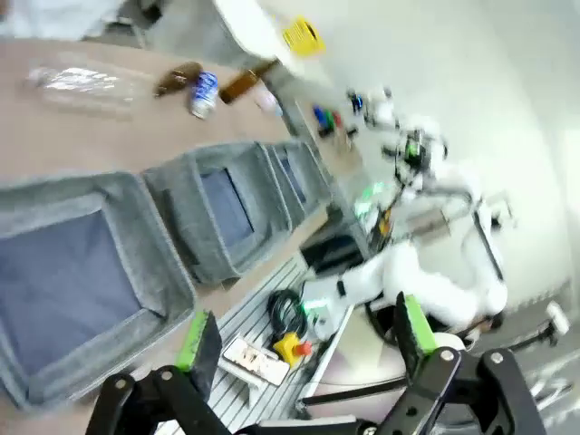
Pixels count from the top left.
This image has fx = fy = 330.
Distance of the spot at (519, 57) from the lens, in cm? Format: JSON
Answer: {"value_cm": 221.5}
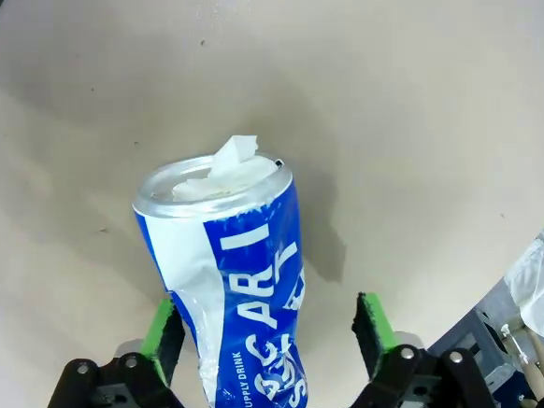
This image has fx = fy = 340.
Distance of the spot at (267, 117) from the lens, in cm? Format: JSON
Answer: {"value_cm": 12.5}
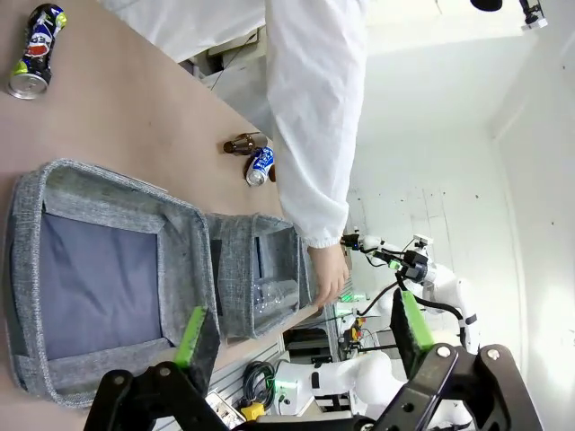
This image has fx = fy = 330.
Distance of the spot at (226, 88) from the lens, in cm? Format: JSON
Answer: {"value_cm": 214.4}
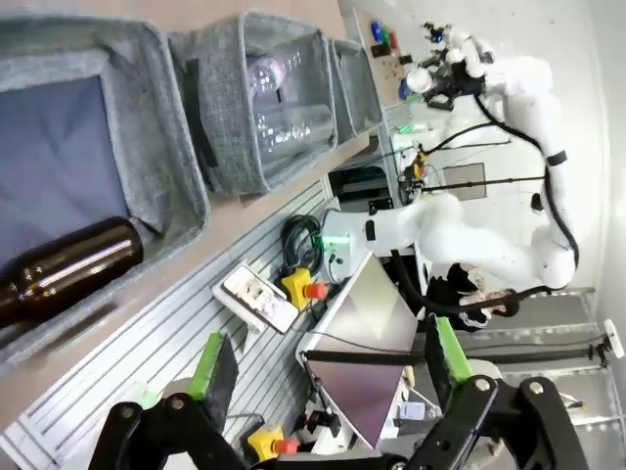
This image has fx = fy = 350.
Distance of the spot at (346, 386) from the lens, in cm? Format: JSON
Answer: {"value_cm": 86.3}
